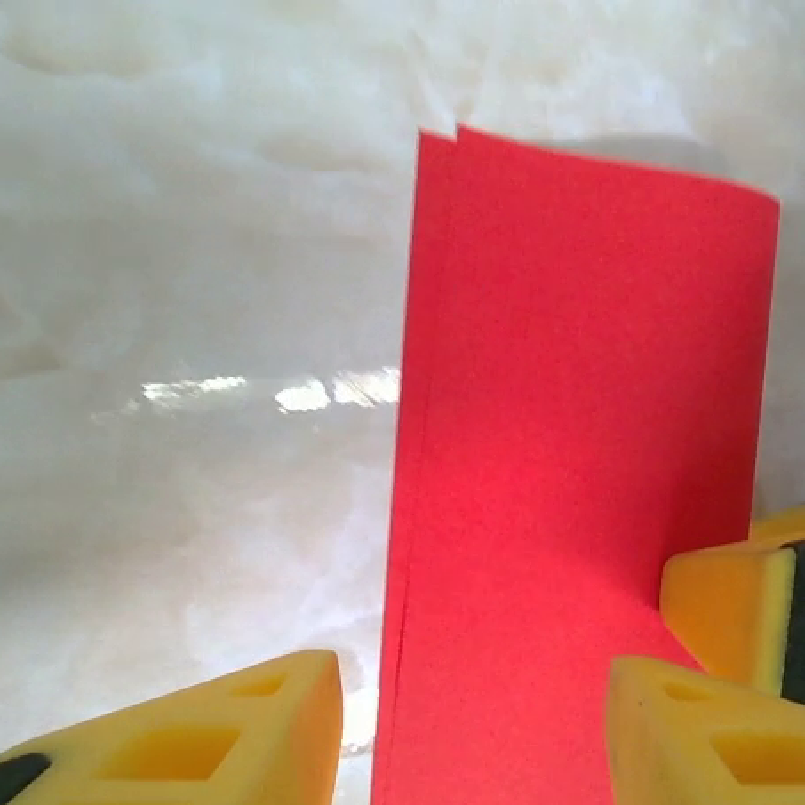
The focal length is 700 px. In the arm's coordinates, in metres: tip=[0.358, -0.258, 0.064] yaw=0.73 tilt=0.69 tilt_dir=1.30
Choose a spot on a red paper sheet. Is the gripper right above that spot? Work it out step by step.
Red paper sheet: at (590, 297)
Spot straight below the gripper: (328, 588)
Gap right in the picture ≈ 0.063 m
Gap up in the picture ≈ 0.057 m
Picture right, in the arm's axes = (cos(yaw), sin(yaw)) = (cos(0.73), sin(0.73)) = (0.745, 0.667)
Picture up, in the arm's axes = (-sin(yaw), cos(yaw)) = (-0.667, 0.745)
Move = gap right * picture right + gap up * picture up = 0.063 * (0.745, 0.667) + 0.057 * (-0.667, 0.745) = (0.009, 0.084) m
Goal = tip + move = (0.358, -0.258) + (0.009, 0.084) = (0.367, -0.174) m
Distance to move = sqrt(0.009^2 + 0.084^2) = 0.084 m
Lined up (within 0.02 m)? 0.084 >= 0.02, so no
